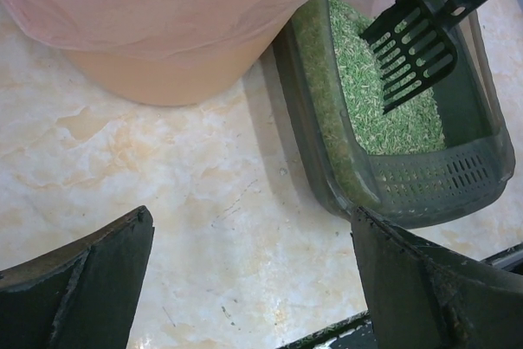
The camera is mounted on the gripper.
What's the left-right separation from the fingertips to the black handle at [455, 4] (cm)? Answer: Right by 18.8 centimeters
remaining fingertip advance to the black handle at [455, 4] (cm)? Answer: 24.1 centimeters
